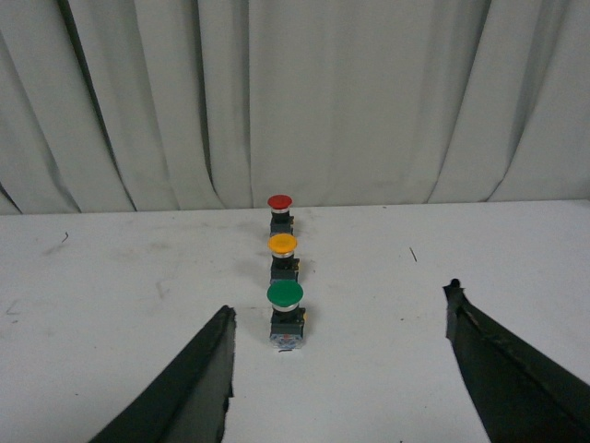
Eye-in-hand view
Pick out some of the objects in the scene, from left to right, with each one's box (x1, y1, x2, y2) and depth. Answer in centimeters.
1. gray curtain: [0, 0, 590, 214], 56.7 cm
2. green push button: [267, 281, 303, 307], 38.3 cm
3. red push button: [267, 195, 292, 210], 56.3 cm
4. yellow push button: [268, 233, 297, 257], 45.9 cm

